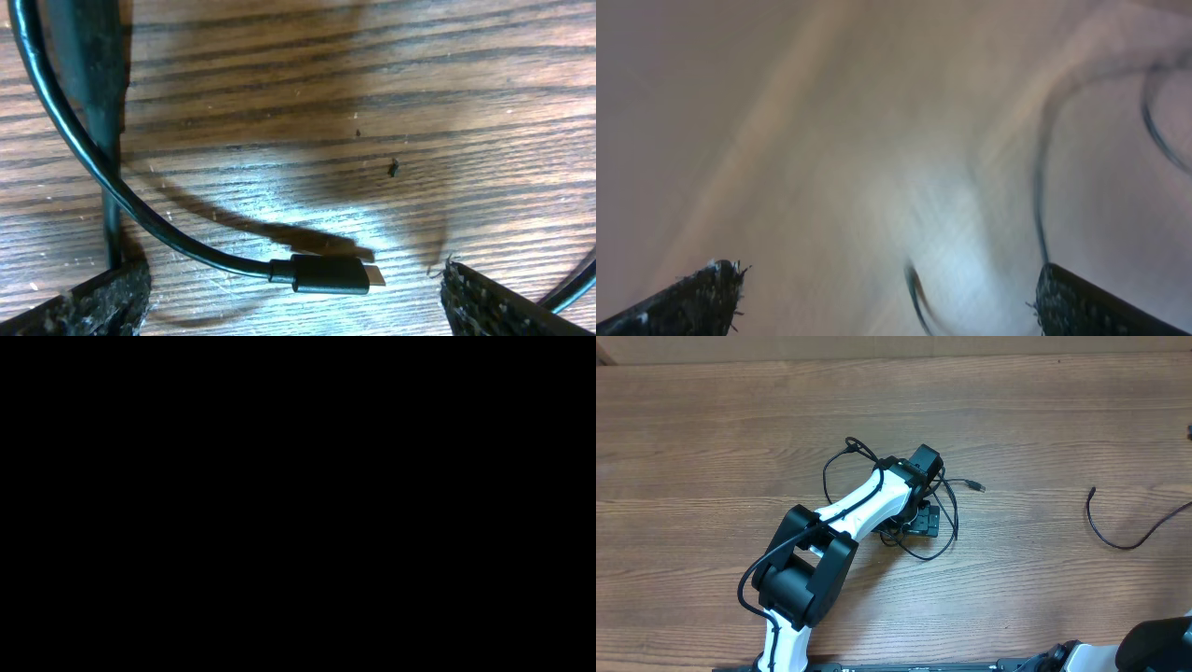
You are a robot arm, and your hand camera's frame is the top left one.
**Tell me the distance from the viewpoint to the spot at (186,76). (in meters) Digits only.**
0.071

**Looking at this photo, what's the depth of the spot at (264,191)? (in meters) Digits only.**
0.086

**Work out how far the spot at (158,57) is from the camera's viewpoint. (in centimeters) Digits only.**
6.9

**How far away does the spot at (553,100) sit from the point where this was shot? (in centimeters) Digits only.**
7.8

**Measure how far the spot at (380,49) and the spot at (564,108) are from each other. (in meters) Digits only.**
0.053

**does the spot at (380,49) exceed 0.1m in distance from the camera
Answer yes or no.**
No.

